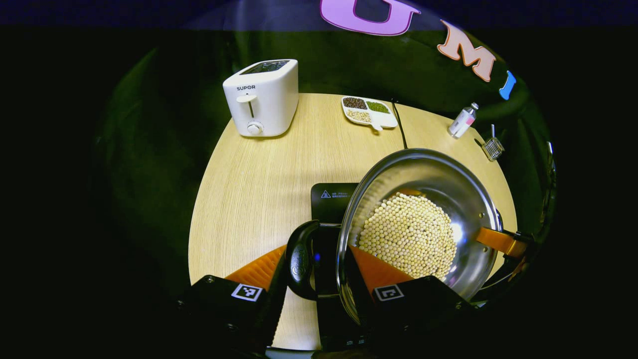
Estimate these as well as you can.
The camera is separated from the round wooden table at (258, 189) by 0.271m.
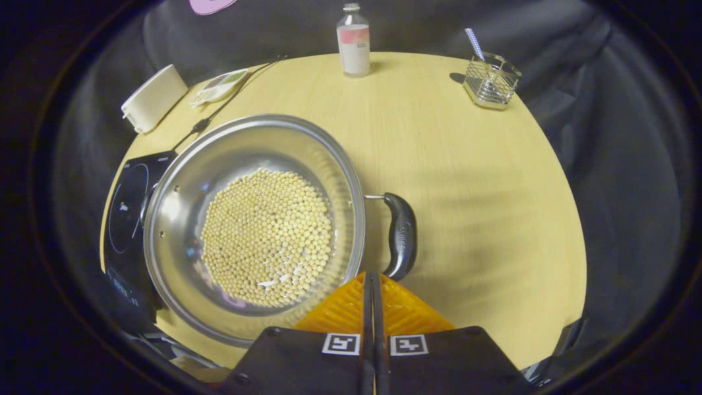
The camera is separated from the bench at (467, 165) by 0.253m.
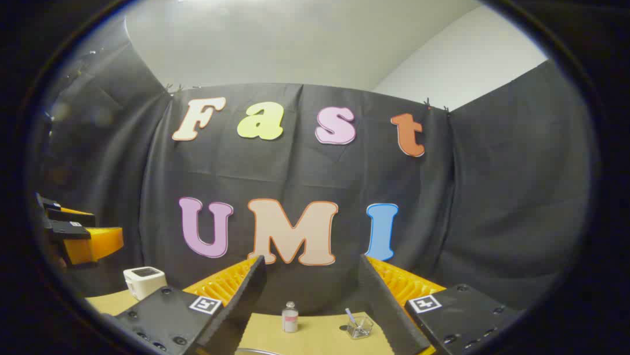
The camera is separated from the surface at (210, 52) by 1.571m.
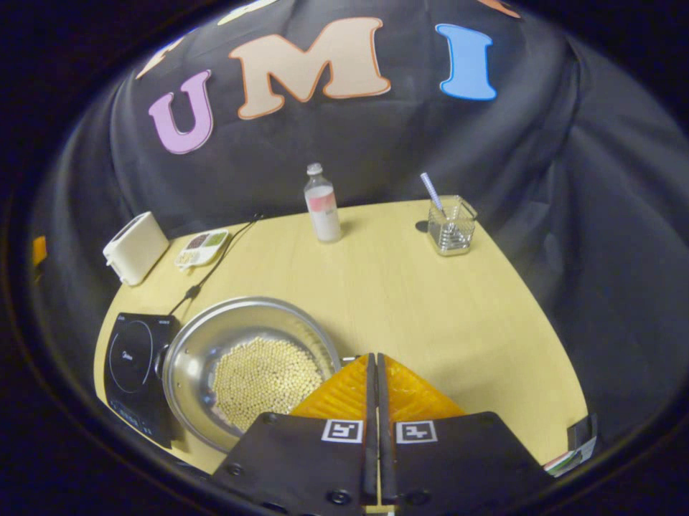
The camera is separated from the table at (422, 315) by 0.331m.
